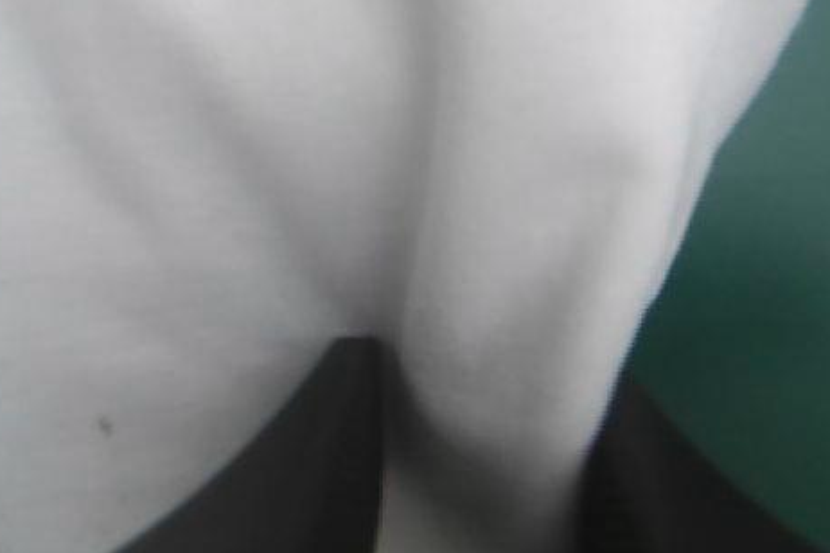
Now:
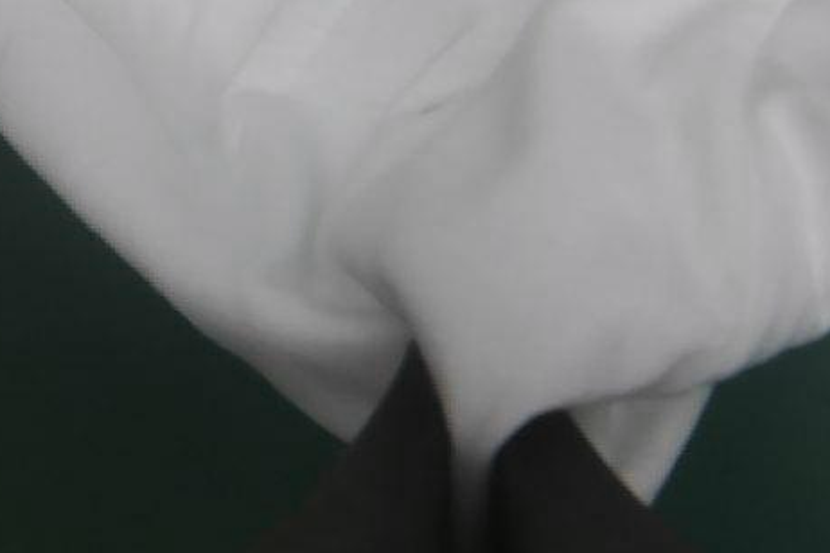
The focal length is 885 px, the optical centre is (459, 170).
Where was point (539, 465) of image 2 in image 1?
on the gripper
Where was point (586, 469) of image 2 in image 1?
on the gripper
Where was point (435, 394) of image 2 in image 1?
on the gripper
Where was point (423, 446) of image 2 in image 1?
on the gripper
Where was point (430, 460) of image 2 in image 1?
on the gripper
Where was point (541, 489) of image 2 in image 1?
on the gripper
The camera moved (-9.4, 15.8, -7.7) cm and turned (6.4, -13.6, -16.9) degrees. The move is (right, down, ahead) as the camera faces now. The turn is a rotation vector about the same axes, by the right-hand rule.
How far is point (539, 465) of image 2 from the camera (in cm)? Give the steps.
In image 1: it moves with the camera, so can't triangulate
Depth by eye: about 8.7 cm
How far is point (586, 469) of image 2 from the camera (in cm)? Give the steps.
In image 1: it moves with the camera, so can't triangulate
Depth by eye: about 8.6 cm
